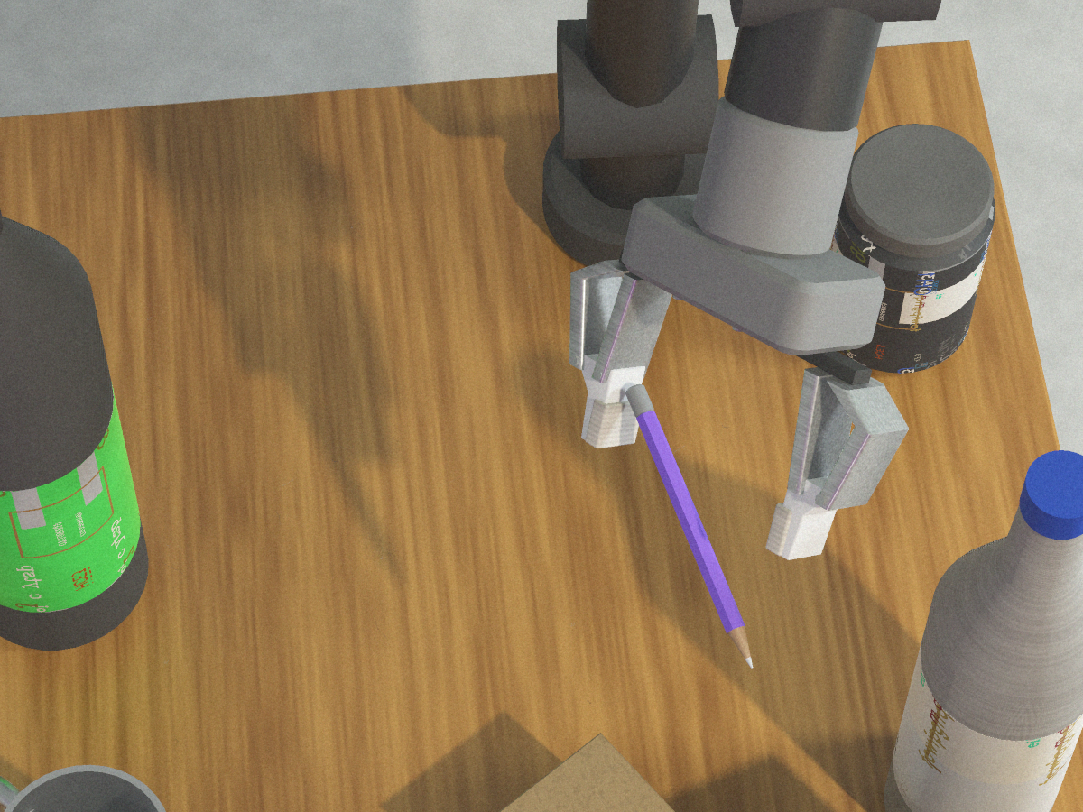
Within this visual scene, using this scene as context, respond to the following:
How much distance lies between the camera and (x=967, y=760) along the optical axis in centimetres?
132.3

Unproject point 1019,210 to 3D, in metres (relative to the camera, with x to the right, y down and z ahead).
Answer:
(0.384, -0.157, 2.495)

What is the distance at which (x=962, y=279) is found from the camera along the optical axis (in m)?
1.497

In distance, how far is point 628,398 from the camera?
50.24 inches

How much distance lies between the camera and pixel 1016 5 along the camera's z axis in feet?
8.535

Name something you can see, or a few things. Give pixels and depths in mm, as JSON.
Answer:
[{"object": "pencil", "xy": [689, 518], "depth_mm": 1259}, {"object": "bottle", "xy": [1001, 663], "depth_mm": 1257}]

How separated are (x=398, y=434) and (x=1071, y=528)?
45.2 cm

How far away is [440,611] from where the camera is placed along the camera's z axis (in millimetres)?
1494

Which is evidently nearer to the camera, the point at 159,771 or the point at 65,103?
the point at 159,771

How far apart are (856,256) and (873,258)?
12 mm

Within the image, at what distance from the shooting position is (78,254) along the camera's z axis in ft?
5.240

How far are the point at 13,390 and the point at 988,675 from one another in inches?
16.40

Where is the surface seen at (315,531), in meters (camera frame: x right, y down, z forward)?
(-0.110, 0.061, 1.515)

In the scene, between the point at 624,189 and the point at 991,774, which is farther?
the point at 624,189

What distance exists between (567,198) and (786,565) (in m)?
0.222

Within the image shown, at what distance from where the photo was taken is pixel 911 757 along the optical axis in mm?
1367

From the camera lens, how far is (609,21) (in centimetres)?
144.1
